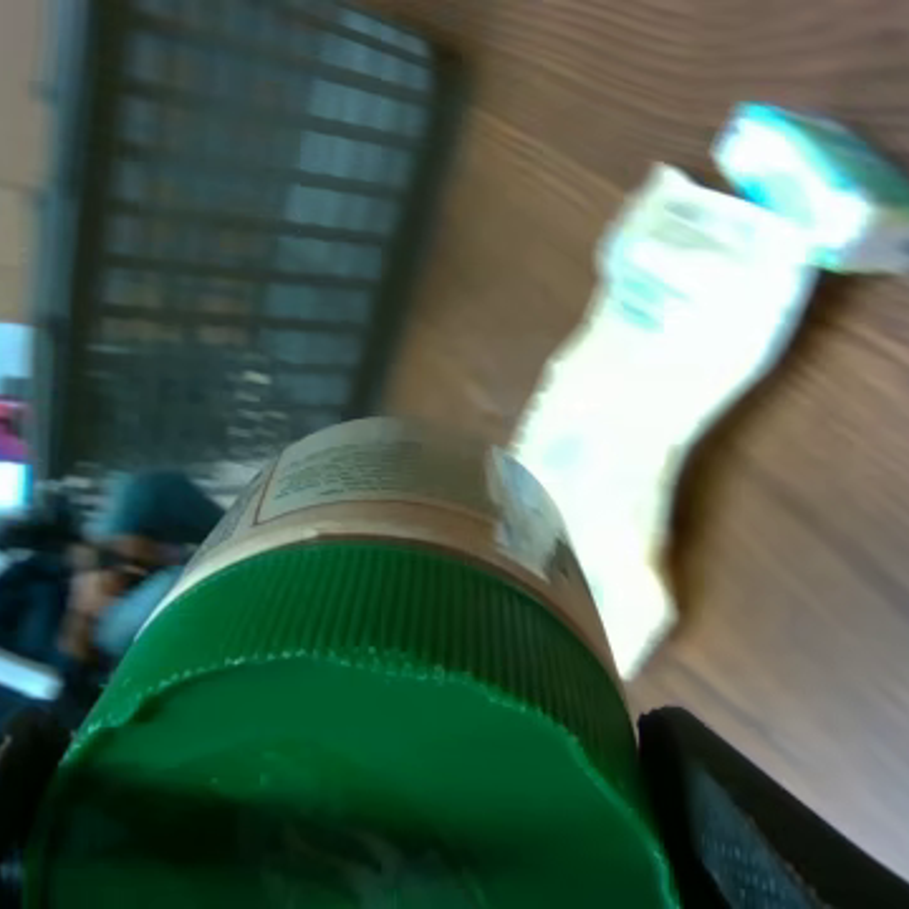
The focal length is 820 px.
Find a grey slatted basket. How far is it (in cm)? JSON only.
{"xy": [261, 112], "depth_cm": 52.7}
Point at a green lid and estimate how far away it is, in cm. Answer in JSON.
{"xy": [357, 743], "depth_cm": 7.4}
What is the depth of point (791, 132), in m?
0.297
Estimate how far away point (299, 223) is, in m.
0.582
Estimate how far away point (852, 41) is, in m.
0.332
